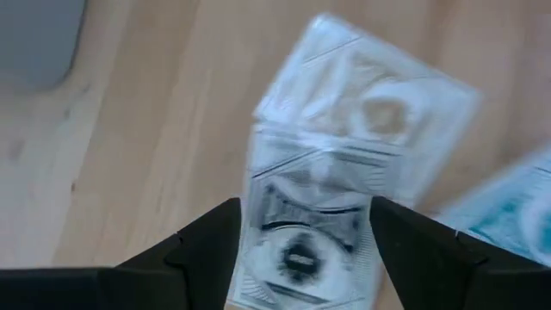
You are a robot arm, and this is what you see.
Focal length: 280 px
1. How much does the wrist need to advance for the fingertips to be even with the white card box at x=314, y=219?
About 1.0 centimeters along the axis.
